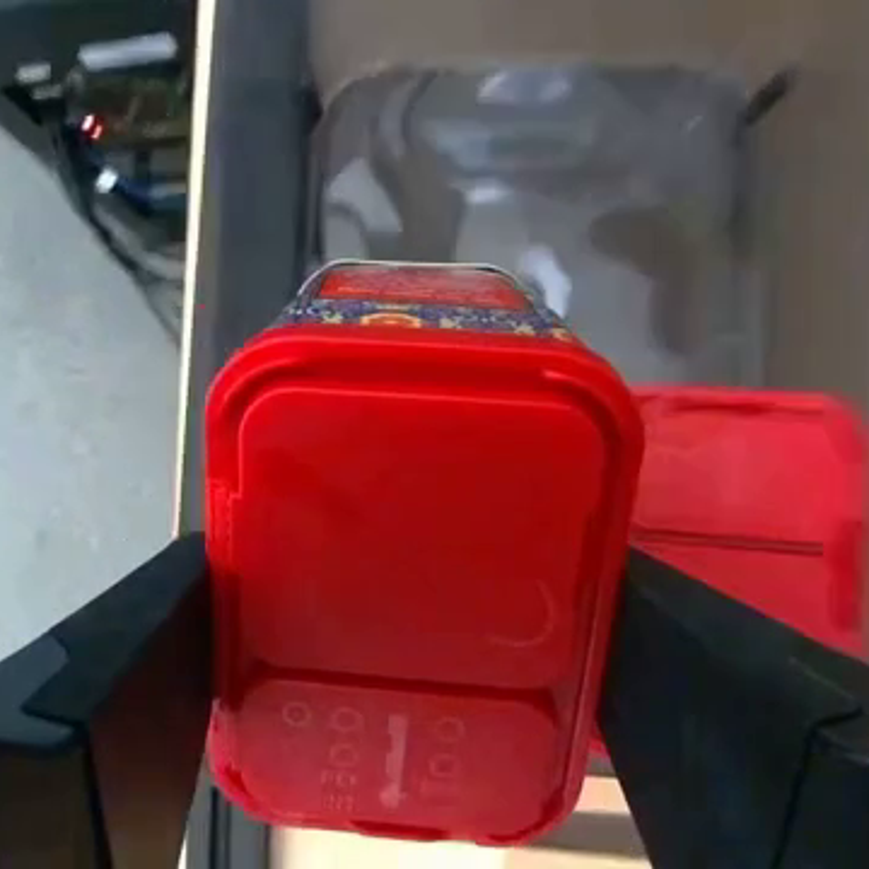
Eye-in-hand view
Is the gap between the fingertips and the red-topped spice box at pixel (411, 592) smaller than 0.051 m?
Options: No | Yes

Yes

